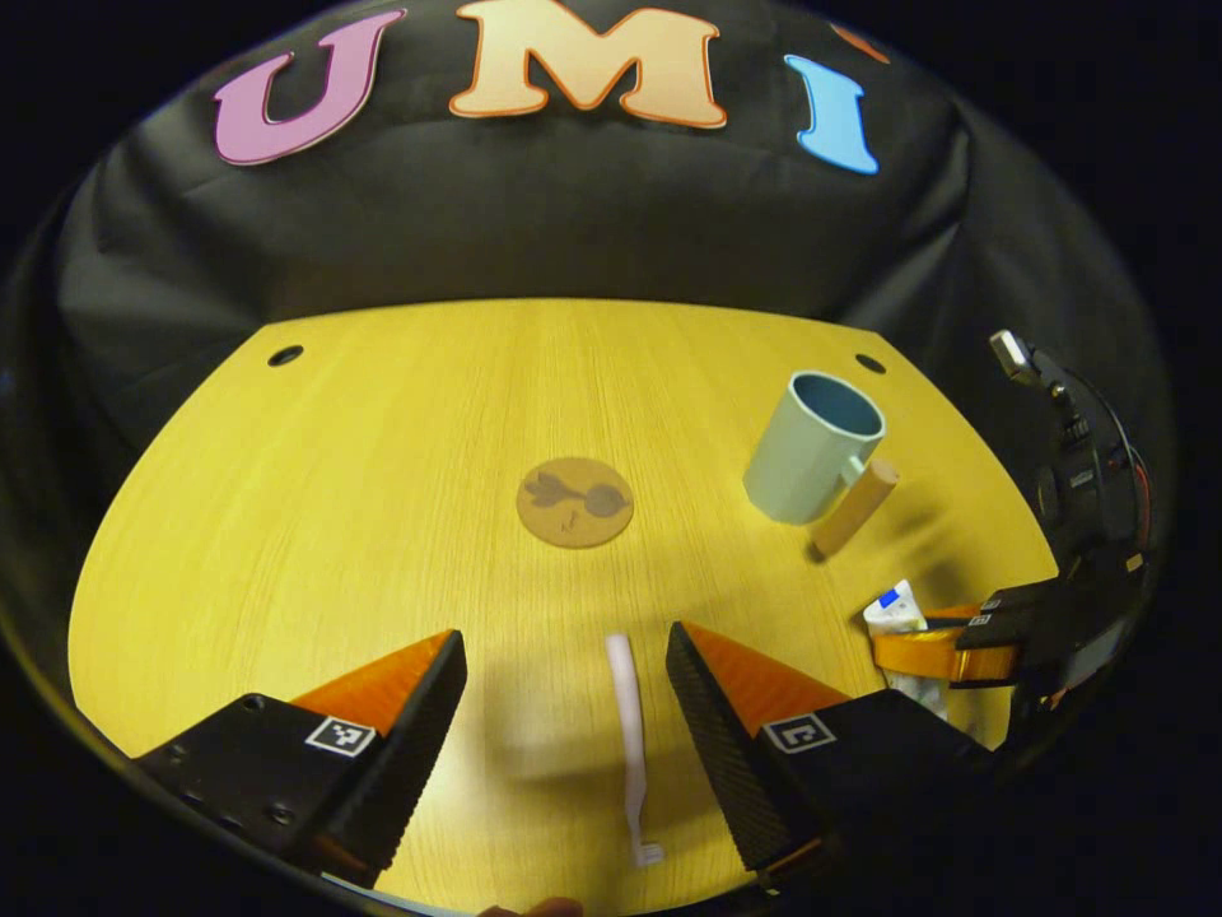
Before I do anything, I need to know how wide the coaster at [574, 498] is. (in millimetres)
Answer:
77 mm
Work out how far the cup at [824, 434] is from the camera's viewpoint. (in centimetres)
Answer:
19.6 cm
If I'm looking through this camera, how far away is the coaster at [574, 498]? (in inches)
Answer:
10.8 in
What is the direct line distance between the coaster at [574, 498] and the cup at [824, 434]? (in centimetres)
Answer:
16.6 cm
